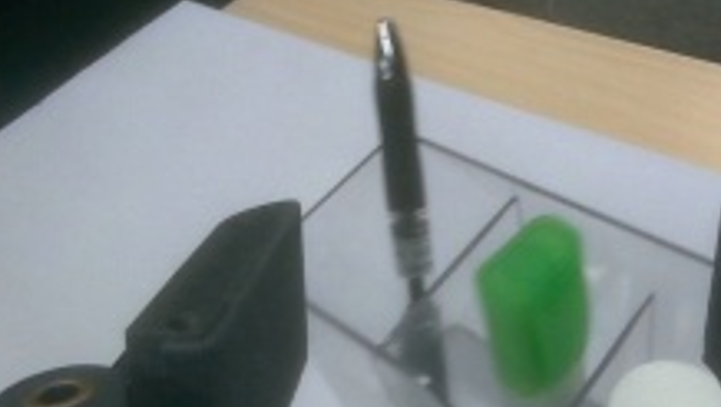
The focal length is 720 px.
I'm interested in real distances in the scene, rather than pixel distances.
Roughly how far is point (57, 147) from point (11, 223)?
0.06 metres

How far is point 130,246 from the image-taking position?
0.36 m

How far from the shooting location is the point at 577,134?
34.2 centimetres

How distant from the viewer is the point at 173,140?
0.42 m

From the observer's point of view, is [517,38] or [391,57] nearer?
[391,57]

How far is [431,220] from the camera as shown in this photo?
215mm

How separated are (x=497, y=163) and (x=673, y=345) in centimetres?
17.2

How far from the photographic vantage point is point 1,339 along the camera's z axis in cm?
34.4

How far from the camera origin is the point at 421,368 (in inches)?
6.88

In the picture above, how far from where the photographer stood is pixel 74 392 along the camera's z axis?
2.70 inches

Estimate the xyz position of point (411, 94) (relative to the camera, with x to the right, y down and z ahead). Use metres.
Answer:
(0.015, -0.031, 0.201)

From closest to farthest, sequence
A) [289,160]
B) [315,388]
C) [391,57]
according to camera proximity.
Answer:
[391,57] < [315,388] < [289,160]

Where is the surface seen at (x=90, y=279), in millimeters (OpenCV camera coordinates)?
(-126, 36, 356)

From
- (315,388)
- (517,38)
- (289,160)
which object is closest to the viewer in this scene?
(315,388)

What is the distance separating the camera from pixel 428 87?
1.301 feet

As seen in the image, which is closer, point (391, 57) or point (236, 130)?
point (391, 57)

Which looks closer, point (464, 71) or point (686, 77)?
point (686, 77)

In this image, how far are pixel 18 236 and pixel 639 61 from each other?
351 mm

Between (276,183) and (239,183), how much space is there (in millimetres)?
20

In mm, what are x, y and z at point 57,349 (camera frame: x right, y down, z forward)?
(-131, 64, 331)

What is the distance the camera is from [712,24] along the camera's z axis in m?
1.43

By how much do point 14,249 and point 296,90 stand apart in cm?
16.7

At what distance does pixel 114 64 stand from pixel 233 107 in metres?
0.11
